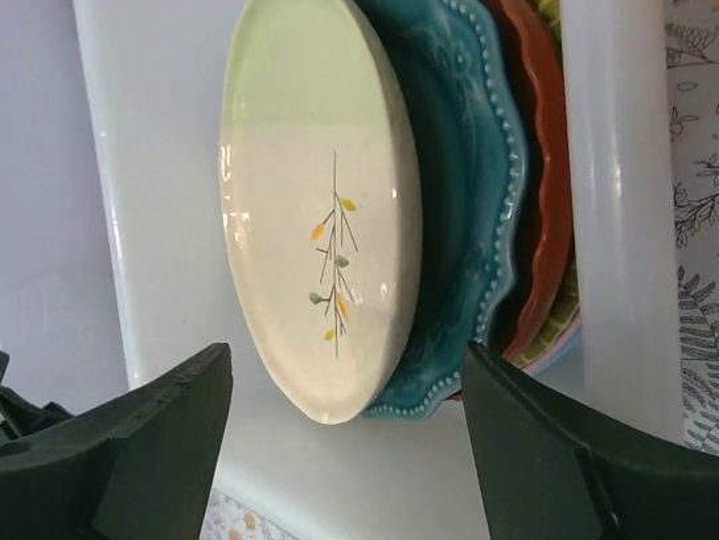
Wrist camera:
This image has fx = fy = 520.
Query: the depth at the point at (674,172)? Reply in plain English.
Result: 206 mm.
Query: Would you say the point at (717,338) is behind the point at (538,332), depth-wise, from the camera's view? (Y/N)
Result: Y
Query: What's the camera's distance to the point at (201,466)? Reply in plain English.
Result: 119 mm or so.
Query: distance camera the point at (639,463)
Reply in plain English.
Result: Its depth is about 64 mm.
